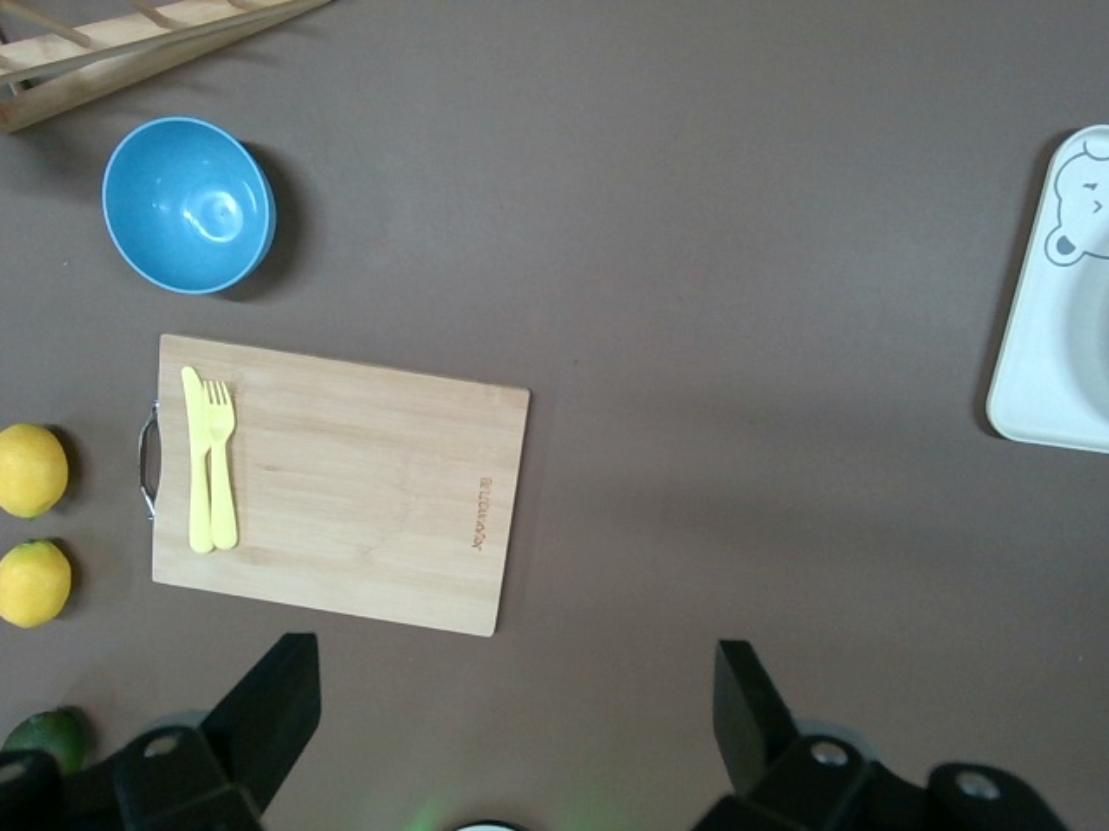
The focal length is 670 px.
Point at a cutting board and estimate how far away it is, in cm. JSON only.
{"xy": [375, 475], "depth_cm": 60.7}
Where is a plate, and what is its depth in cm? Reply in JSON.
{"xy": [1049, 390], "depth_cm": 58.5}
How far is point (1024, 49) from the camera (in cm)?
54.0
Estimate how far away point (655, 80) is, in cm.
55.0
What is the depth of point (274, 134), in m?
0.56
